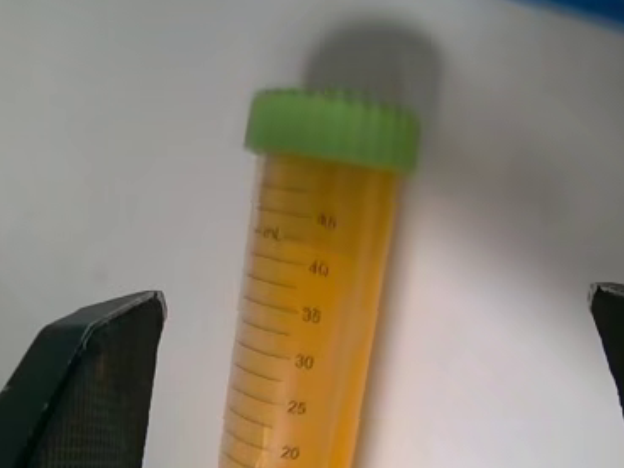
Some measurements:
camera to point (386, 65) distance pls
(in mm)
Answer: 146mm from the camera.
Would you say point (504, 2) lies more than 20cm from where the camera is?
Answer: no
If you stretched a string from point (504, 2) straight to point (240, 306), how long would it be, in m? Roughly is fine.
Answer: Just about 0.08m.
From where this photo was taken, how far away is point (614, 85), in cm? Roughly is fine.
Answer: 13cm from the camera.
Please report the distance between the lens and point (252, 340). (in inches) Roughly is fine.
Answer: Point (252, 340) sits about 6in away.
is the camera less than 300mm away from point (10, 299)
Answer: yes
